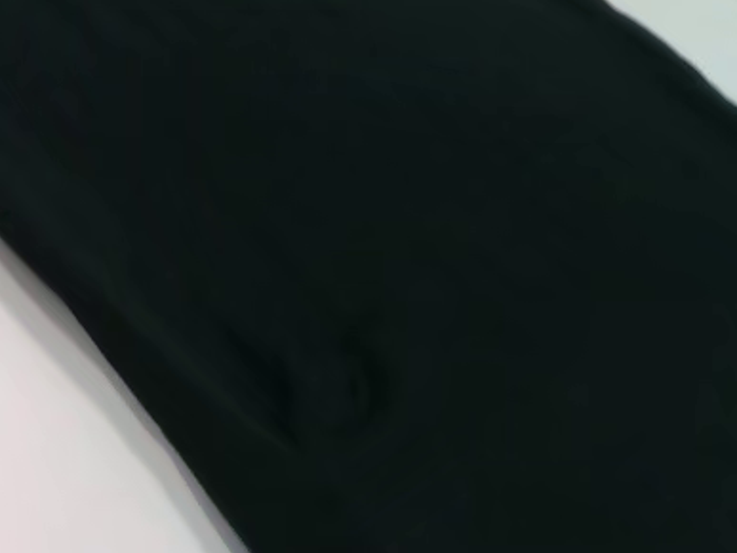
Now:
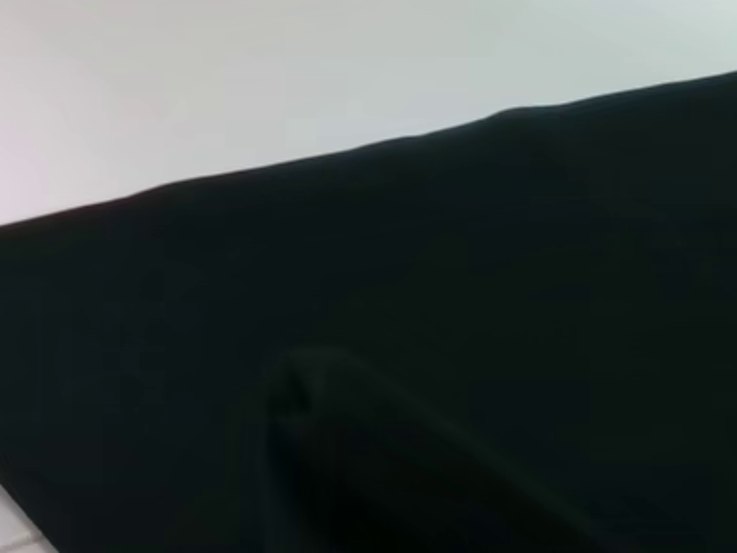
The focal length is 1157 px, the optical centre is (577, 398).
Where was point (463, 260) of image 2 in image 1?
[263, 12]
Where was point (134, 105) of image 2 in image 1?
out of view
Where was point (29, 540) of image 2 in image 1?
out of view
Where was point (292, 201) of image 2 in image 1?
out of view
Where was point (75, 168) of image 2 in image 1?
out of view
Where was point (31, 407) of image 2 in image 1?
out of view
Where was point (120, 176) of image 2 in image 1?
out of view
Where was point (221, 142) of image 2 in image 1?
out of view
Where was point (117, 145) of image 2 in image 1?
out of view
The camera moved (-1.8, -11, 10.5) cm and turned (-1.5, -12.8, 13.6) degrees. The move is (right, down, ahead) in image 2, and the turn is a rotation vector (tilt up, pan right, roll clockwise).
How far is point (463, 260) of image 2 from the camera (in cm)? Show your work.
Same point in image 1: (263, 12)
Lens distortion: small
Corrected for the turn = (263, 12) rotated by (1.5, 12.8, -13.6) degrees = (443, 47)
Shift in y = 47 - 260 = -213 px
Pixels from centre = 47 - 398 = -351 px
Depth = (focal length · move down - pixels from centre · move ahead) / shift = (1157 · (-11) - (-351) · 10.5) / (-213) = (-12727 - (-3685.5)) / (-213) = -9041.5 / (-213) = 42.4 cm
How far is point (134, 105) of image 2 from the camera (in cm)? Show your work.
Same point in image 1: out of view, so can't triangulate
Depth ≈ 51.0 cm
